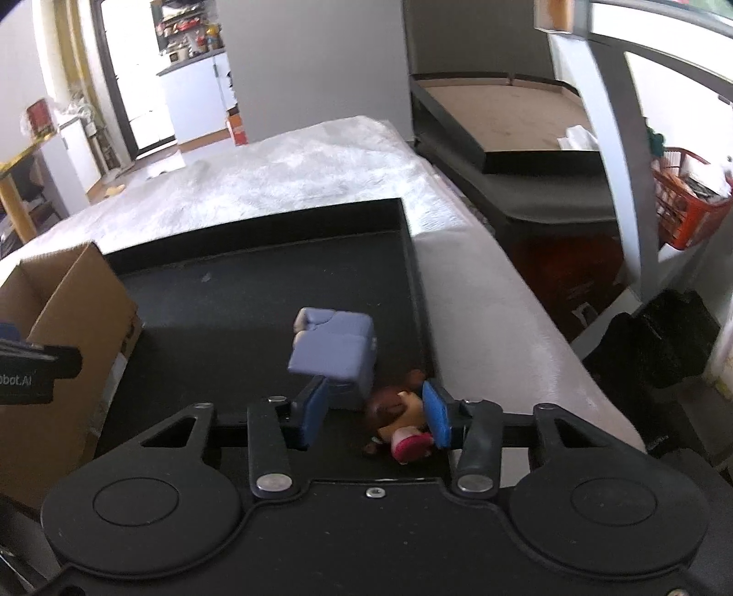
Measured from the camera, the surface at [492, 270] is 25.2cm away.
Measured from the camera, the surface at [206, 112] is 203.6cm away.
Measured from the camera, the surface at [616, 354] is 41.0cm away.
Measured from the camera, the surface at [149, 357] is 22.7cm away.
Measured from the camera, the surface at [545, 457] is 6.3cm away.
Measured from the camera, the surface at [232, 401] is 19.7cm away.
